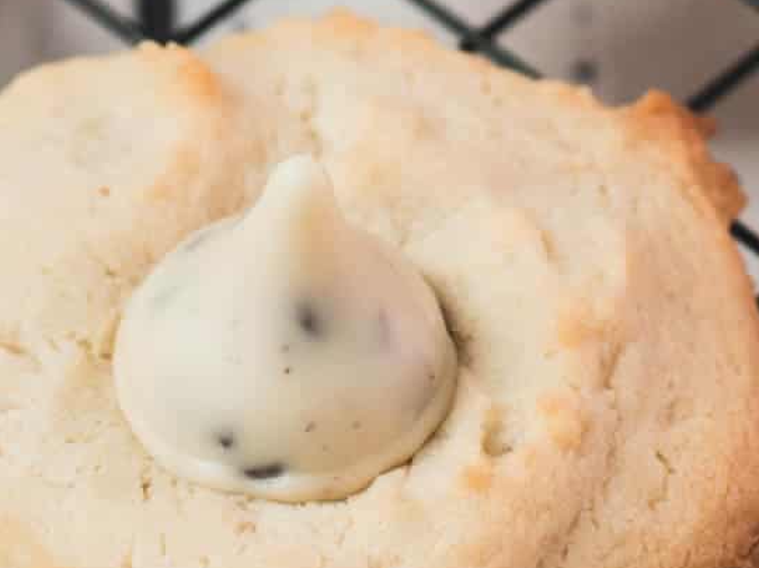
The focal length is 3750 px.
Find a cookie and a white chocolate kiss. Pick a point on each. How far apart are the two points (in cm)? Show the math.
Cookie: at (431, 547), depth ~ 23.9 cm
White chocolate kiss: at (282, 349), depth ~ 23.9 cm
Gap in the image plane ~ 1.6 cm
Depth gap = 23.9 - 23.9 = 0.0 cm
Total distance = sqrt(gap in the image plane**2 + depth gap**2) = sqrt(1.6**2 + 0.0**2) = 1.6 cm
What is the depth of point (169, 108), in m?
0.257
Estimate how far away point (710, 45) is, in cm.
29.4
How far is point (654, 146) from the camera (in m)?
0.259
